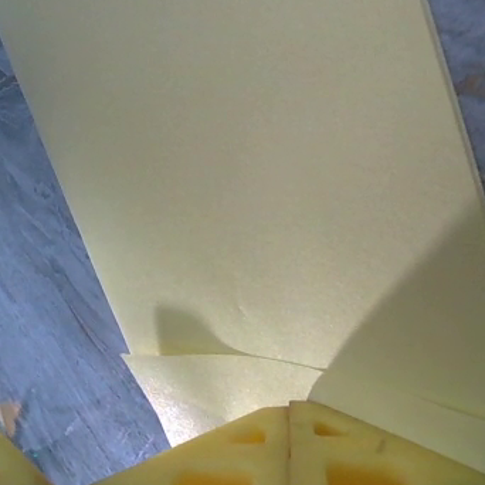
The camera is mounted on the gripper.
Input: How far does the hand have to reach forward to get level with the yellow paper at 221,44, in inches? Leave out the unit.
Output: 0.4
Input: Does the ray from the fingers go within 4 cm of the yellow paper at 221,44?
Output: no
